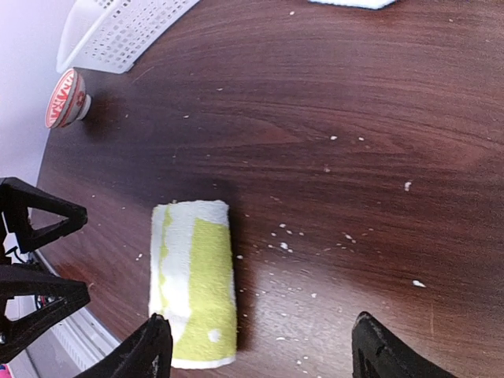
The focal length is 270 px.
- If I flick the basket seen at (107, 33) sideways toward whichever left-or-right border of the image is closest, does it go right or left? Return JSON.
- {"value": "left"}
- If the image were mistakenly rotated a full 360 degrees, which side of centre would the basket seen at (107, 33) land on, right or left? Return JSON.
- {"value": "left"}
